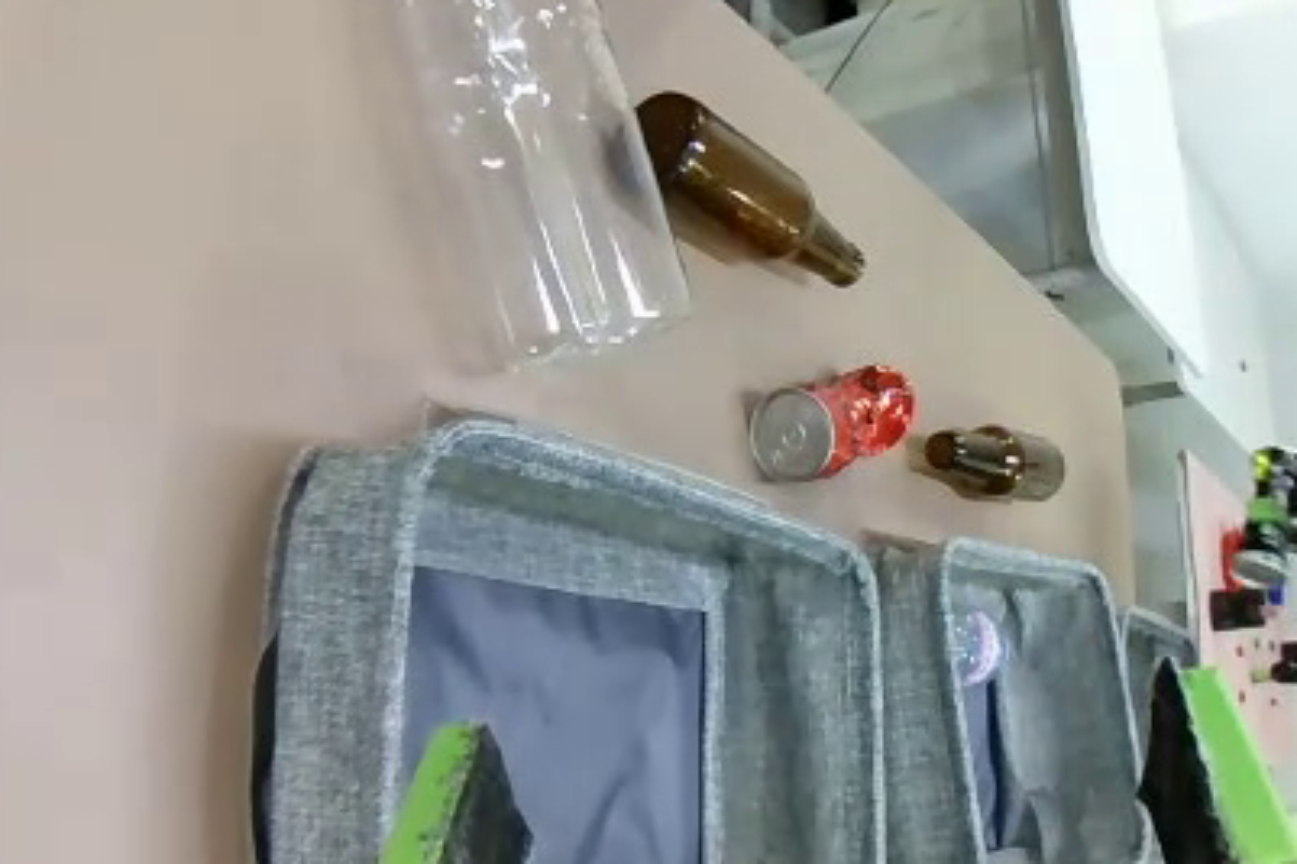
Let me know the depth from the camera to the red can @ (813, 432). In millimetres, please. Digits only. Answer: 612
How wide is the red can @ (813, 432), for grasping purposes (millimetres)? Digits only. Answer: 43
